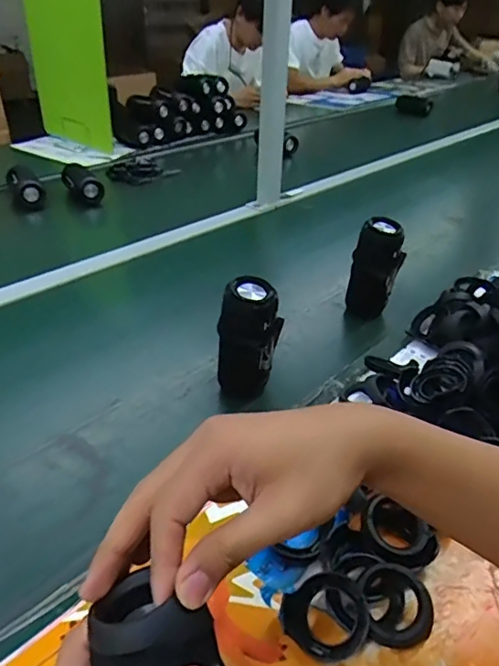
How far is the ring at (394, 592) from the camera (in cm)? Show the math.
Endpoints: (392, 563), (392, 649)
True span ≈ 6.8 cm
Span in pixels = 649 - 563 = 86 px
Focal length ≈ 530 px
Distance = focal length · true span / span in pixels = 530 · 6.8 / 86 = 41.9 cm
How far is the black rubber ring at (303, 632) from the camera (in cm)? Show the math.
Endpoints: (324, 572), (324, 663)
True span ≈ 7.1 cm
Span in pixels = 663 - 572 = 91 px
Distance = focal length · true span / span in pixels = 530 · 7.1 / 91 = 41.4 cm
